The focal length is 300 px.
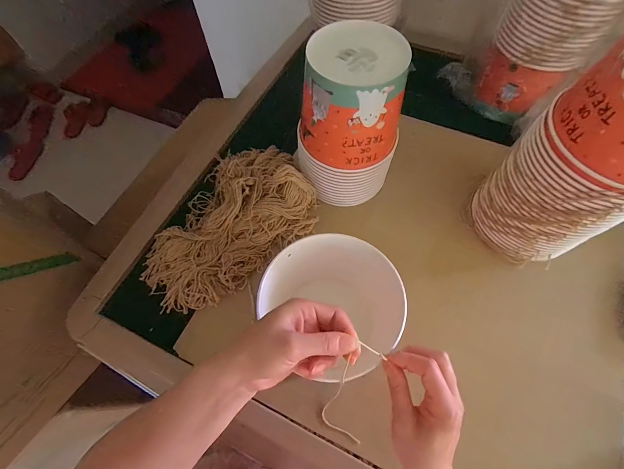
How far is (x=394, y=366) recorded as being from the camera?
0.294 meters

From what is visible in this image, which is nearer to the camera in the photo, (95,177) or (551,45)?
(551,45)

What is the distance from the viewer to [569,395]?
42.3 cm

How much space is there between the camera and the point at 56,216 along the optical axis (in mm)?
519

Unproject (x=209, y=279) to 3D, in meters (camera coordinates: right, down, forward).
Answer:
(-0.160, 0.070, 0.469)

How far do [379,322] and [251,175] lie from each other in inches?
12.34

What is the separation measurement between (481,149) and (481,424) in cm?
46.5

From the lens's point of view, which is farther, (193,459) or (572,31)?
(572,31)

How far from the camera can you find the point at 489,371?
1.687 feet

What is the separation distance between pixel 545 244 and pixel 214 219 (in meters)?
0.499

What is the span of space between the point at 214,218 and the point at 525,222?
46.4cm

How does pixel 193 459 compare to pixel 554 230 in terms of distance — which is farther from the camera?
pixel 554 230

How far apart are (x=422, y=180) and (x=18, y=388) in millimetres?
849

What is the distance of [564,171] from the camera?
349 mm

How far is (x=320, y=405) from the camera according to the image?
40.6cm

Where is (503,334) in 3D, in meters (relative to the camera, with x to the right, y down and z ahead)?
(0.331, 0.173, 0.518)

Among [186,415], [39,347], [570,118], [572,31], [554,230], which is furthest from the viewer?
[39,347]

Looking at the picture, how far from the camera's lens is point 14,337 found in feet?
1.675

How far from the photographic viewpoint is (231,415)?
28.0cm

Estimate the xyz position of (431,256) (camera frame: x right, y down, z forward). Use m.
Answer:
(0.244, 0.045, 0.615)

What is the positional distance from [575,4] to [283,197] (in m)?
0.505

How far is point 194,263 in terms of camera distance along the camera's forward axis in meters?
0.464

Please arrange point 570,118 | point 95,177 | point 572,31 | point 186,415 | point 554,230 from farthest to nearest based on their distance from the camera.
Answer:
point 95,177 > point 572,31 > point 554,230 > point 570,118 > point 186,415
